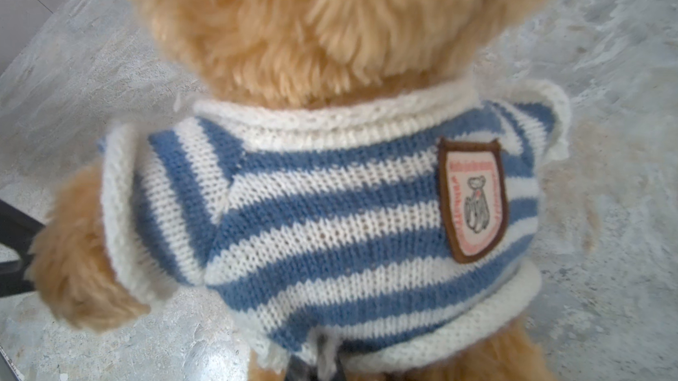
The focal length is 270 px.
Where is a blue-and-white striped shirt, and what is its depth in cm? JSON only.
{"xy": [338, 207], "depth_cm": 7.2}
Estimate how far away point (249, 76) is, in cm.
6.5
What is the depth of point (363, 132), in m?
0.07
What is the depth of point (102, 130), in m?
0.30
